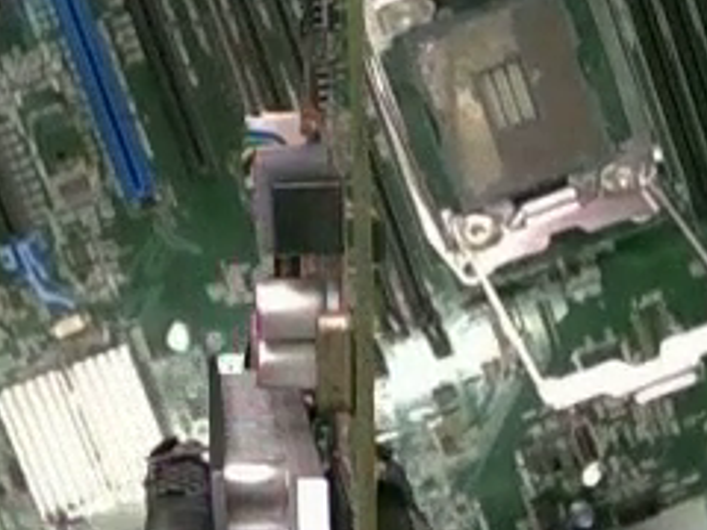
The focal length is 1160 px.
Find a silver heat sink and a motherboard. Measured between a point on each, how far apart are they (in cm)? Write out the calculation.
Silver heat sink: pixel (83, 437), depth ≈ 35.8 cm
Motherboard: pixel (78, 98), depth ≈ 35.5 cm
Difference across the image ≈ 10.4 cm
Depth difference = 35.8 - 35.5 = 0.3 cm
Straight-line distance = sqrt(difference across the image^2 + depth difference^2) = sqrt(10.4^2 + 0.3^2) = 10.4 cm
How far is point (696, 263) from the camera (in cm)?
36.0
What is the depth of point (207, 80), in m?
0.354
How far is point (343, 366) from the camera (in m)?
0.124
